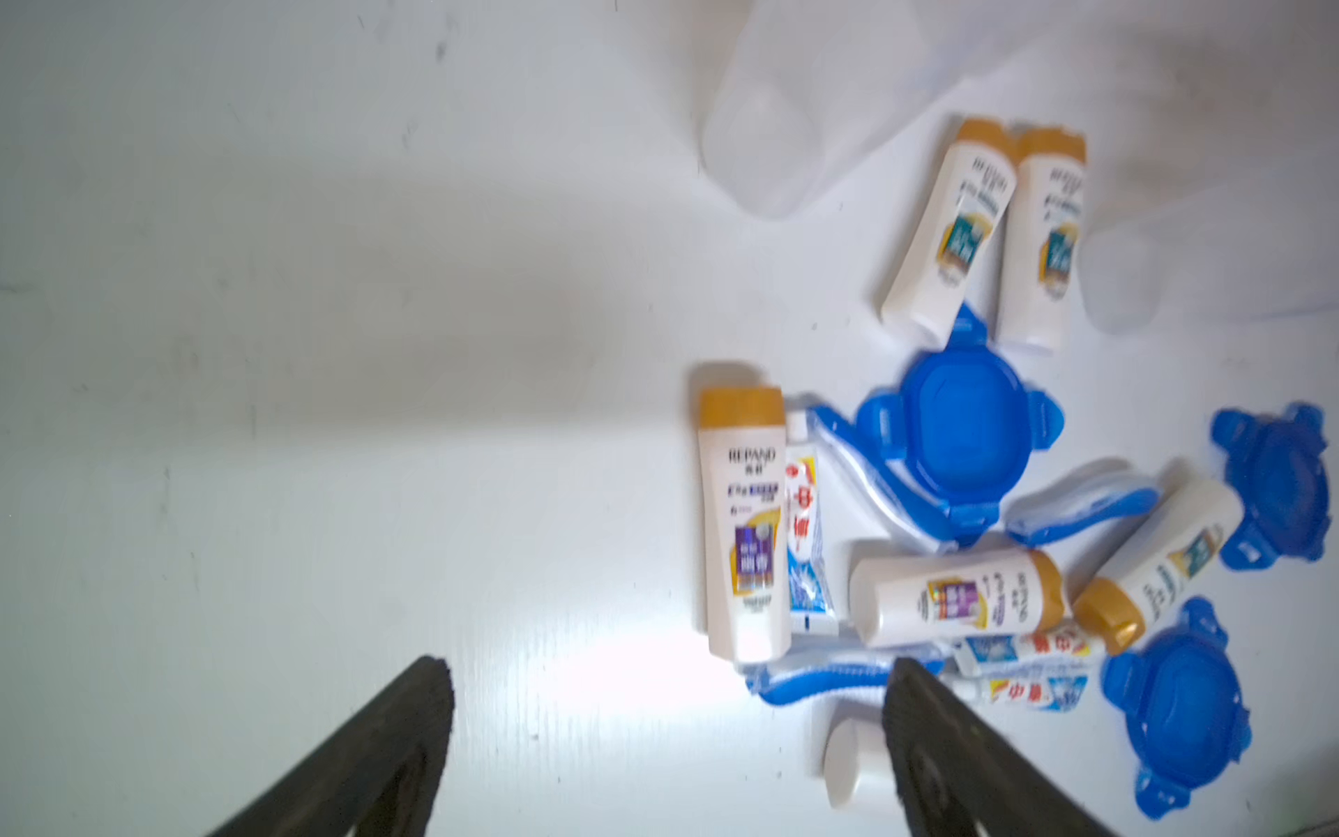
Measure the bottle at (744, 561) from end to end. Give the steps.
Actual span ~ 12.3 cm
Edges: (741, 387), (747, 665)
Span in the image = sqrt((747 - 741)**2 + (665 - 387)**2) = 278 px
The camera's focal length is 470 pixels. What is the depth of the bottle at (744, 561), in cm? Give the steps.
Distance = focal length * actual span / span in the image = 470 * 12.3 / 278 = 20.8 cm
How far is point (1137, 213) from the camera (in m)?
0.30
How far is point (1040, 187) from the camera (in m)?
0.26
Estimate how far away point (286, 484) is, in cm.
19.3
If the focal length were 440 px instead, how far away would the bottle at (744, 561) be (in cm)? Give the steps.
Distance = focal length * actual span / span in the image = 440 * 12.3 / 278 = 19.5 cm
